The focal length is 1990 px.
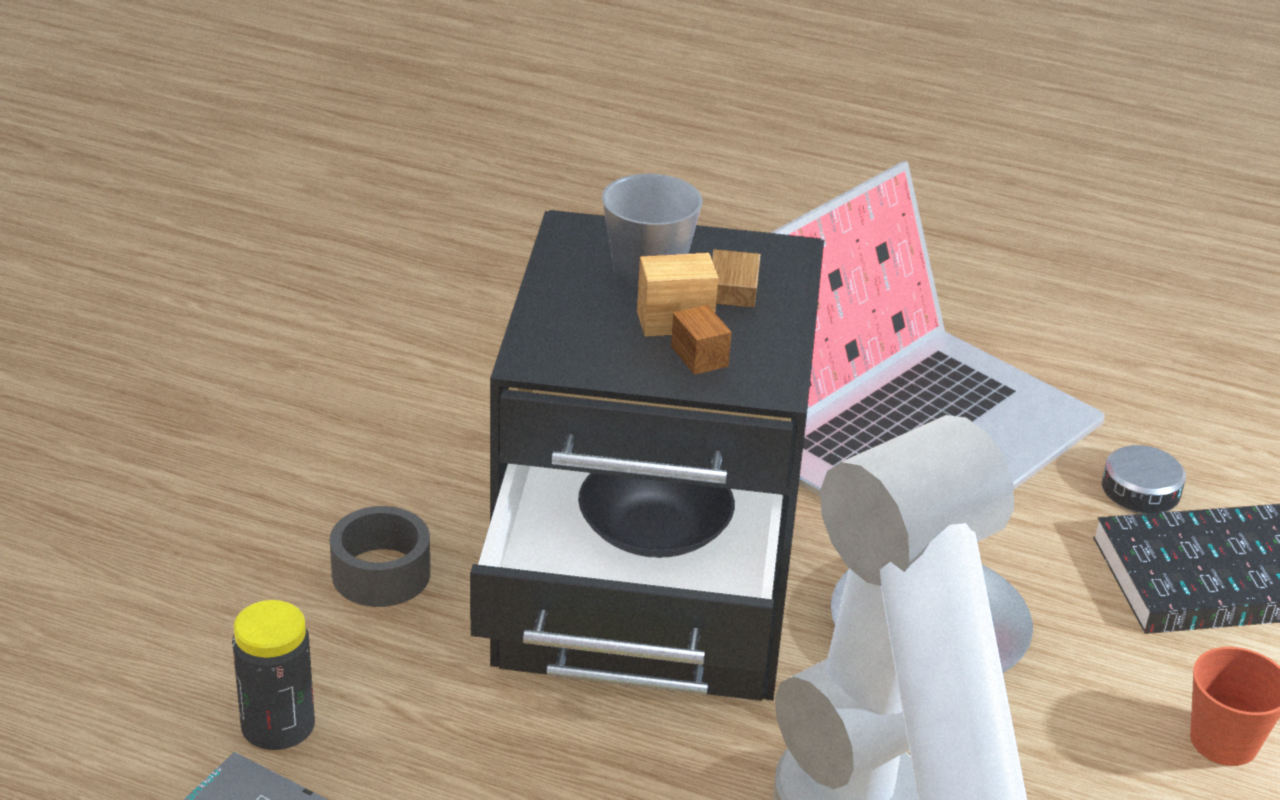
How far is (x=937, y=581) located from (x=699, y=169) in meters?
1.299

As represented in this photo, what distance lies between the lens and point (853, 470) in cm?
149.9

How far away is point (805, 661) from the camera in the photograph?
6.291 ft

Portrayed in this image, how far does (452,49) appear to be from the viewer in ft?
9.668

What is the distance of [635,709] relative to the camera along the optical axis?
1855 mm

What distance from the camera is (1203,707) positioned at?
5.915ft

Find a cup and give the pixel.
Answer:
[648,207]

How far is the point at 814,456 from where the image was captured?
216.2 cm

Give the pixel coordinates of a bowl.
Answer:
(654, 514)

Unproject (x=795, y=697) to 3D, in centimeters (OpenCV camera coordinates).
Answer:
(13.1, 25.0, 167.3)

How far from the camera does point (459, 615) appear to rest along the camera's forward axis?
6.392 ft

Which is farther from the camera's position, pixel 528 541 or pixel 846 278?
pixel 846 278

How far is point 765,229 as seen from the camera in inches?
101.12

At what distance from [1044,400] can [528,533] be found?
751mm

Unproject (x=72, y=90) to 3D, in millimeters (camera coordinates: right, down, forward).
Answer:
(-796, -434, 2790)

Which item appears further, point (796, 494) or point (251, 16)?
point (251, 16)

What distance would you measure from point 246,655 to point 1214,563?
0.973 m

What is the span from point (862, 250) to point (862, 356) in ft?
0.397

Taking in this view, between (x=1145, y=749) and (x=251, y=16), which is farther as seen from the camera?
(x=251, y=16)
